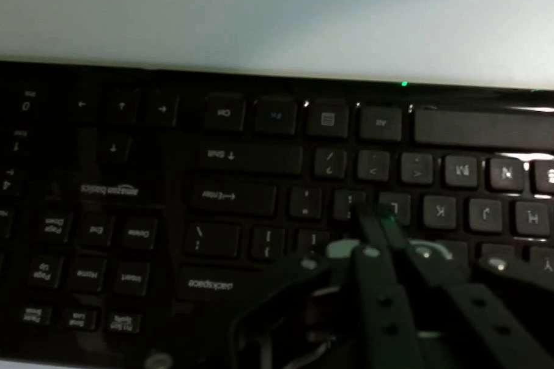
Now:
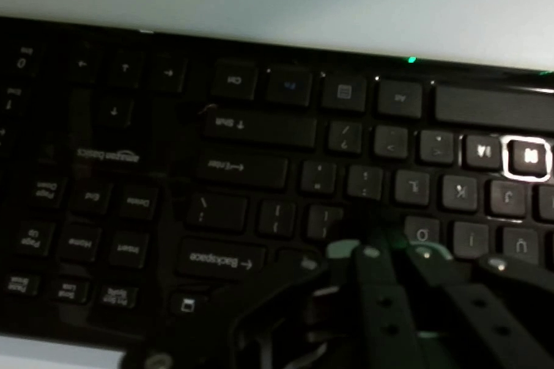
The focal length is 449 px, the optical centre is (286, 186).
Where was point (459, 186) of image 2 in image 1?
[439, 206]
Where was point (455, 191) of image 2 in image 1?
[435, 211]
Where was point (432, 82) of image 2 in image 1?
[411, 106]
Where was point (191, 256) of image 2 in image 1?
[190, 282]
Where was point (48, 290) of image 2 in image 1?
[60, 319]
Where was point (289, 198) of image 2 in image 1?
[279, 223]
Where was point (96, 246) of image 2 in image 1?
[102, 276]
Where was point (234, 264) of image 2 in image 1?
[229, 288]
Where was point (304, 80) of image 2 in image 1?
[289, 109]
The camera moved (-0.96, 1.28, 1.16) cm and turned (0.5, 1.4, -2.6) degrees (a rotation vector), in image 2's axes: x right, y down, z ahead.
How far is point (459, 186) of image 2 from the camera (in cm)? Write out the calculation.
Match in image 1: (439, 206)
Lens distortion: small
With the camera's turn undone = (439, 206) rotated by (-0.5, -1.4, 2.6) degrees = (426, 216)
Shift in x = 426 − 459 = -33 px
Pixels from centre = 426 − 286 = 140 px
Depth = (focal length × move right − pixels from centre × move ahead) / shift = (449 × (-0.96) − 140 × 1.16) / (-33) = (-431.04 − 162.4) / (-33) = -593.44 / (-33) = 18.0 cm
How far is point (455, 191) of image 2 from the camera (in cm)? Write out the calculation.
Match in image 1: (435, 211)
Lens distortion: small
With the camera's turn undone = (435, 211) rotated by (-0.5, -1.4, 2.6) degrees = (422, 221)
Shift in x = 422 − 455 = -33 px
Pixels from centre = 422 − 286 = 136 px
Depth = (focal length × move right − pixels from centre × move ahead) / shift = (449 × (-0.96) − 136 × 1.16) / (-33) = (-431.04 − 157.76) / (-33) = -588.8 / (-33) = 17.8 cm
